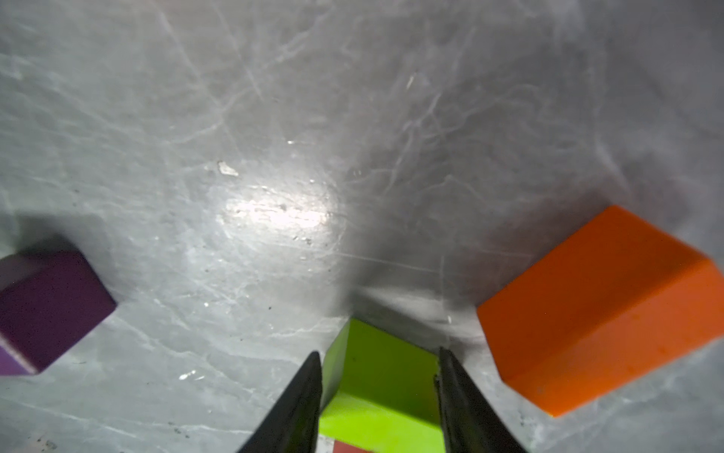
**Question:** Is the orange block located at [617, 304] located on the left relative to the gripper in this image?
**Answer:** no

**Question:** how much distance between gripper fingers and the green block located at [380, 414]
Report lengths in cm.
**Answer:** 1.4 cm

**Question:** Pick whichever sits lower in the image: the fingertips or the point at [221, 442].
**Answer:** the point at [221, 442]

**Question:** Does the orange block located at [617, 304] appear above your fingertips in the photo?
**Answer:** yes

